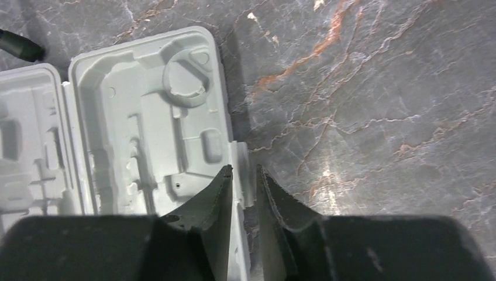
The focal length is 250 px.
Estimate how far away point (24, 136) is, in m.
0.225
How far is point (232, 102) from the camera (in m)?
0.193
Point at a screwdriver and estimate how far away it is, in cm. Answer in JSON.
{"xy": [16, 44], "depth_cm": 20.6}
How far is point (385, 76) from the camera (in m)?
0.170
